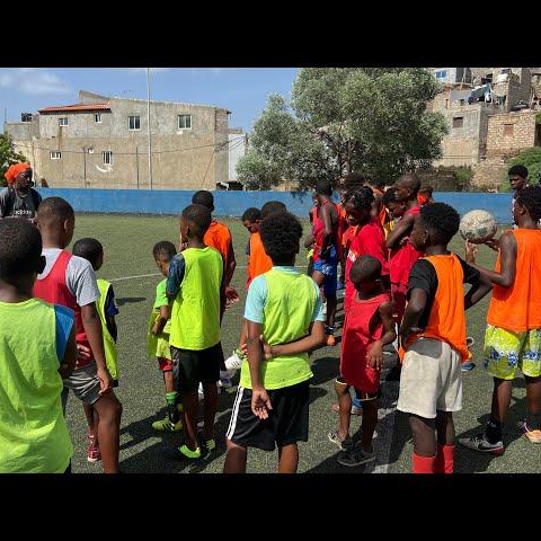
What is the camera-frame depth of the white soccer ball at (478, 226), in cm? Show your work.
Edge pixels: (459, 226), (497, 226)
Real size across the view ≈ 26.9 cm
Apparent size = 497 - 459 = 38 px
Focal length ≈ 540 px
Distance = focal length · real size / apparent size = 540 · 26.9 / 38 = 382.3 cm
